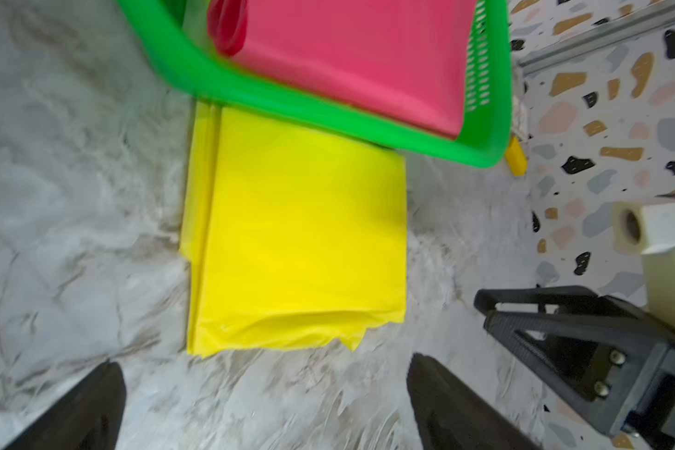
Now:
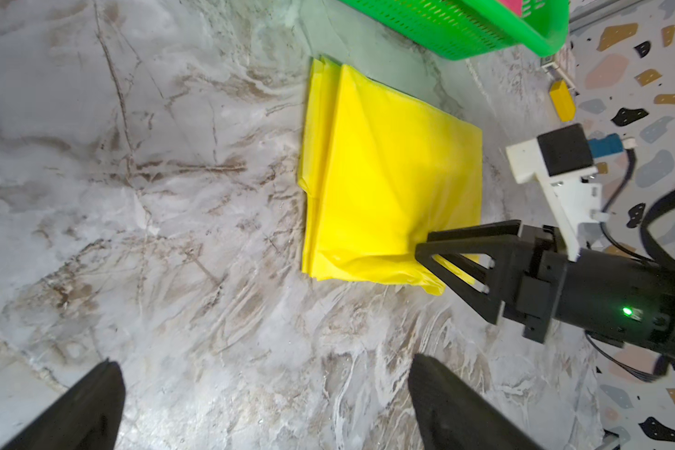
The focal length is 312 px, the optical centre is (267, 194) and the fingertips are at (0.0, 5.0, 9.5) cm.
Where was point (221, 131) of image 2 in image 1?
[127, 306]
